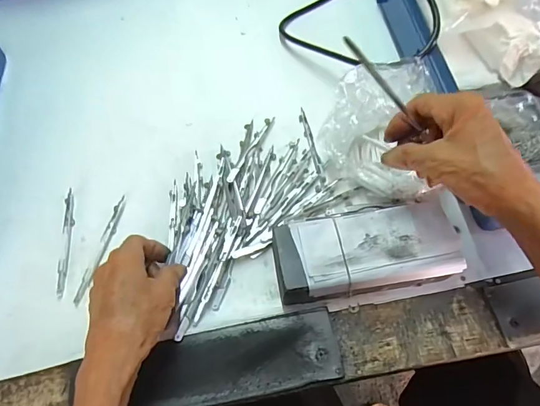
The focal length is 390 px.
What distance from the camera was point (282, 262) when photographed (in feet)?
1.051

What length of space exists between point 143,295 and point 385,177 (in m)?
0.252

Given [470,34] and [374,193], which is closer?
[374,193]

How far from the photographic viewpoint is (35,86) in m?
0.469

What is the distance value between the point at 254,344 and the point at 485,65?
15.49 inches

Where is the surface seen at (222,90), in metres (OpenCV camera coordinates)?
(-0.059, -0.142, 0.489)

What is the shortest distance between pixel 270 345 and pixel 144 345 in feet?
0.349

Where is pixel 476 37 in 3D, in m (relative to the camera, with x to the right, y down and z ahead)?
(0.233, -0.187, 0.438)

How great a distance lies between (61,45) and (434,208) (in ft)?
1.655

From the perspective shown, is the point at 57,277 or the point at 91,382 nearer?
the point at 91,382

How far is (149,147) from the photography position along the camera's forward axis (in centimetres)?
43.2

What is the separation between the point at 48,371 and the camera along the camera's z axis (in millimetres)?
321

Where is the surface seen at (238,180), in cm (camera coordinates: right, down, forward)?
(-3.2, -2.2, 39.5)

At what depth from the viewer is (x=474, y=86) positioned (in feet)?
1.476

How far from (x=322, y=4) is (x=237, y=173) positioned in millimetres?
304

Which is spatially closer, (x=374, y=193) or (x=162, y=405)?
(x=162, y=405)

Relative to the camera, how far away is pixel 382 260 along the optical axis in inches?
12.50

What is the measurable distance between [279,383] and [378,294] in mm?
117

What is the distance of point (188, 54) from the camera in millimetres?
515

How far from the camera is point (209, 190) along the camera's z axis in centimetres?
38.5

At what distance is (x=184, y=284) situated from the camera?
1.118 feet

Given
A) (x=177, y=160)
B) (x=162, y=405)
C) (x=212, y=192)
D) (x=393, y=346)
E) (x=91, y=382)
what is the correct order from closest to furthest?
1. (x=91, y=382)
2. (x=162, y=405)
3. (x=393, y=346)
4. (x=212, y=192)
5. (x=177, y=160)

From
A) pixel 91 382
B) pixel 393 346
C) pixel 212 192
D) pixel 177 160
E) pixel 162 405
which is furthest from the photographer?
pixel 177 160
